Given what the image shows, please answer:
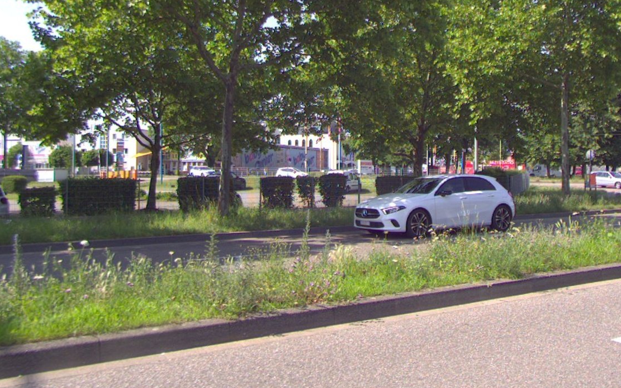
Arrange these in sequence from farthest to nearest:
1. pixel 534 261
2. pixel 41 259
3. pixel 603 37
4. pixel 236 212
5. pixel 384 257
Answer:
1. pixel 603 37
2. pixel 236 212
3. pixel 41 259
4. pixel 534 261
5. pixel 384 257

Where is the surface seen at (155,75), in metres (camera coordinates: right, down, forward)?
(-6.23, -4.57, 21.89)

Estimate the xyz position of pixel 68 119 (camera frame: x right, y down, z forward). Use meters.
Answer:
(-9.98, -2.96, 22.69)

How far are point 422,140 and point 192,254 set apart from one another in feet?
95.6

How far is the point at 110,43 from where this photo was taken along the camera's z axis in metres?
13.3

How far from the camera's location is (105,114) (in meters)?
24.2

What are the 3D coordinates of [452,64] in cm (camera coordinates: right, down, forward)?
(553, -483, 2109)

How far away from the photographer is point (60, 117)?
22555mm

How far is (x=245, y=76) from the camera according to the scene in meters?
23.4

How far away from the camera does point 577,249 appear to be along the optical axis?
24.2ft

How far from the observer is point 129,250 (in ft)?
33.7

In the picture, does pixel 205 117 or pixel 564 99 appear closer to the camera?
pixel 205 117

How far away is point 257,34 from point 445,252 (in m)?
11.8

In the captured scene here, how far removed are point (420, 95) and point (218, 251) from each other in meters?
23.0

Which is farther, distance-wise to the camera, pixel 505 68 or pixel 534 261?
pixel 505 68

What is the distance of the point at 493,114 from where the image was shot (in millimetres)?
28046

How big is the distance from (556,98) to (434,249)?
24.3 metres

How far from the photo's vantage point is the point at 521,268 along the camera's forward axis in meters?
6.66

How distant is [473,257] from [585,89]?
69.9 feet

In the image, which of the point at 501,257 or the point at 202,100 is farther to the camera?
the point at 202,100

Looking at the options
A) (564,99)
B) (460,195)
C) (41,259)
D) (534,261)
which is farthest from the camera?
(564,99)

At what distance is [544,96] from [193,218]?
21688 mm

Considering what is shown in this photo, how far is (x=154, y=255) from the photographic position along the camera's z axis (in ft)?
31.1
